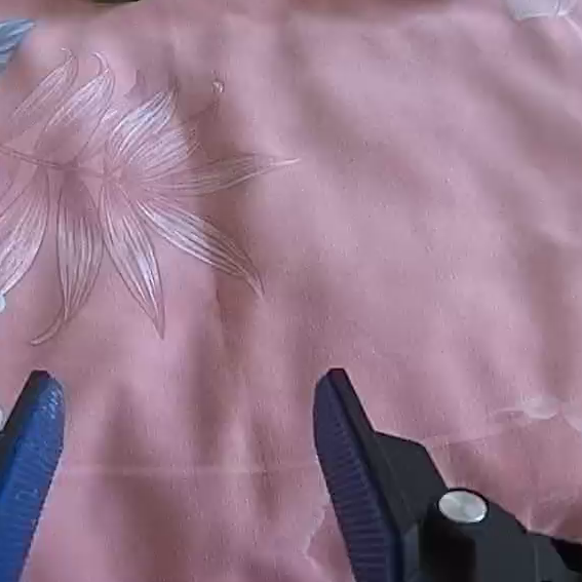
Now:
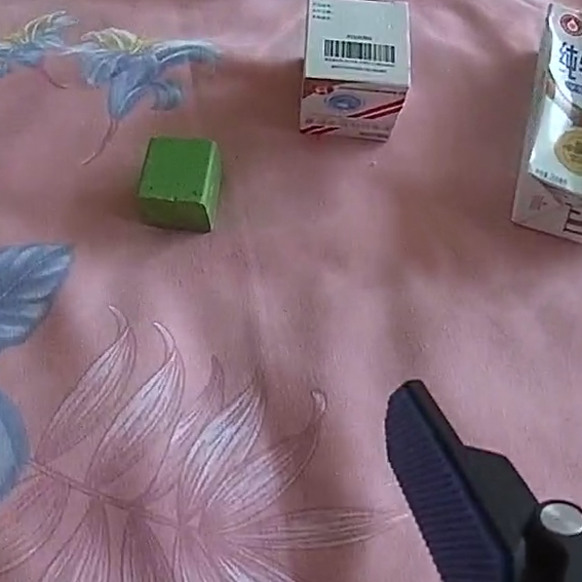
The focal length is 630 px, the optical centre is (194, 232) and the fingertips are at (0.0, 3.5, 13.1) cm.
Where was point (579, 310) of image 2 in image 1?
[442, 32]
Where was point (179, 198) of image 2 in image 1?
out of view
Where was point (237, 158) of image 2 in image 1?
out of view
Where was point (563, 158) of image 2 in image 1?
out of view
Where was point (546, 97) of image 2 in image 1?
out of view
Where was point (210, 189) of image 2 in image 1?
out of view
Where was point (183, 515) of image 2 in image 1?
[108, 169]
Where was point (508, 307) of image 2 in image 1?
[378, 29]
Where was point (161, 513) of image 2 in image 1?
[91, 168]
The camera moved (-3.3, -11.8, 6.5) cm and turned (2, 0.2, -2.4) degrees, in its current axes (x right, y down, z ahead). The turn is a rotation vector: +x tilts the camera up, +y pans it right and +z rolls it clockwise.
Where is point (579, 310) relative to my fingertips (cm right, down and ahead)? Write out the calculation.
In image 1: (442, 32)
Lens distortion: too large to triangulate
Estimated depth: about 22.5 cm
Right of the camera: about 16.0 cm
Down from the camera: about 3.3 cm
Offset = (right, down, depth) - fingertips = (16.0, 3.3, 22.5) - (0.0, 3.5, 13.1) = (16.0, -0.2, 9.4) cm
Is that point where the fingertips would close? no
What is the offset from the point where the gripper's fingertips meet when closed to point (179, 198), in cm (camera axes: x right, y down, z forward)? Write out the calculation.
In image 1: out of view, so can't triangulate
Estimated depth: about 24.8 cm
Right of the camera = (x - centre x) * depth / focal length = (179 - 194) * 24.8 / 630 = -0.6 cm
Down from the camera = (y - centre y) * depth / focal length = (198 - 232) * 24.8 / 630 = -1.3 cm
Offset = (right, down, depth) - fingertips = (-0.6, -1.3, 24.8) - (0.0, 3.5, 13.1) = (-0.6, -4.8, 11.7) cm
Is that point where the fingertips would close? no
